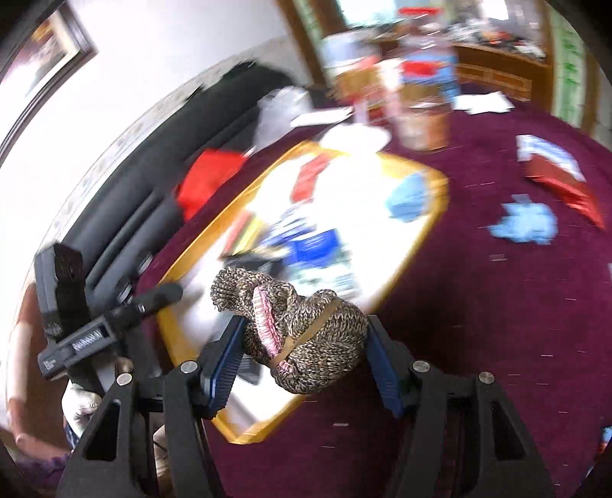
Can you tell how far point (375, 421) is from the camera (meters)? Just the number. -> 0.150
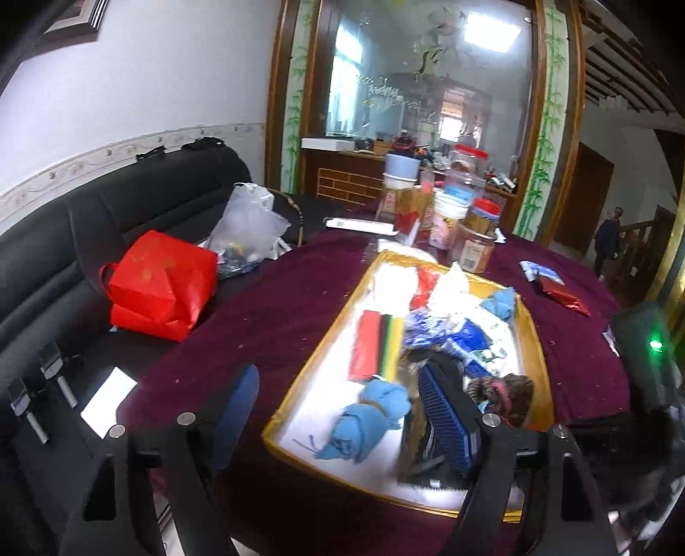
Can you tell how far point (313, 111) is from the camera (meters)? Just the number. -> 1.238
